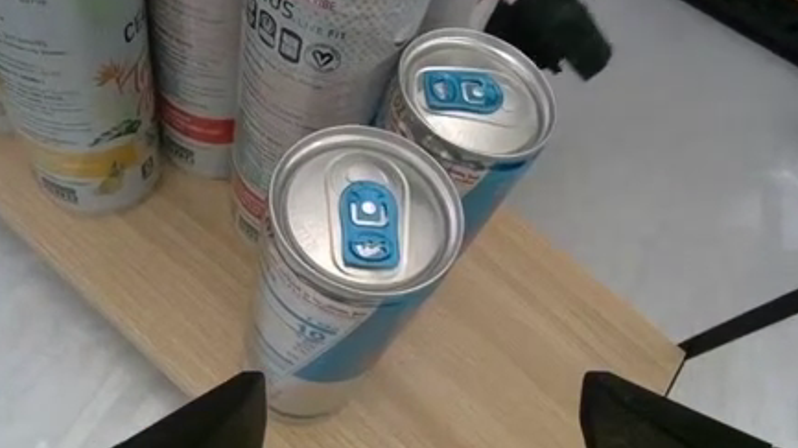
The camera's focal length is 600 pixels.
1. If the gripper ignored the item closer to the image's top edge, which of the silver can at <336, 8> or the carried can at <472, 102> would it pick?
The carried can
2. A robot computes the horizontal offset from the silver can at <336, 8> to the carried can at <472, 102> in image pixels, with x increasing rightward. Is that offset negative or positive?
Positive
3. To tow the carried can at <472, 102> over to the silver can at <336, 8>, which way should the robot drag it, right or left?
Left
